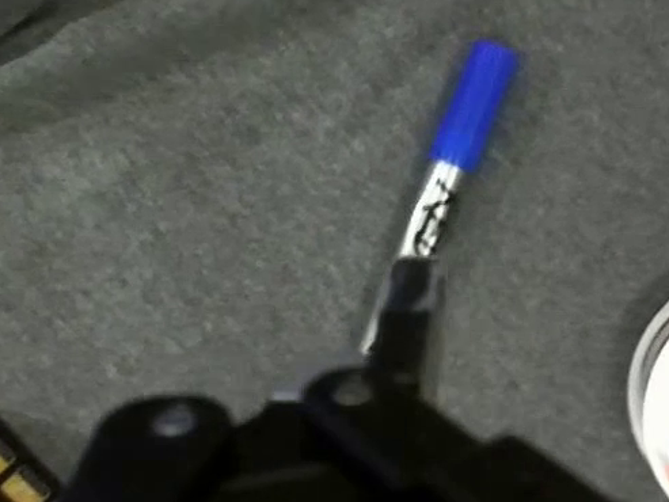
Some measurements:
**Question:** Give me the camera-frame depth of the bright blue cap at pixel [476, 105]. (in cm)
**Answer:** around 33.7 centimeters

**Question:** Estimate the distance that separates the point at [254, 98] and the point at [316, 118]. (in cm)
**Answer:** around 2.2 centimeters

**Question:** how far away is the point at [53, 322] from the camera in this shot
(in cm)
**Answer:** around 37.3 centimeters

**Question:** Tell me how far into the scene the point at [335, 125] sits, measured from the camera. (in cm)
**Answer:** around 35.4 centimeters

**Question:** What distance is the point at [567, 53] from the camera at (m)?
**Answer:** around 0.345 meters

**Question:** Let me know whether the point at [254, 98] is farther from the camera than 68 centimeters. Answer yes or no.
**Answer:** no

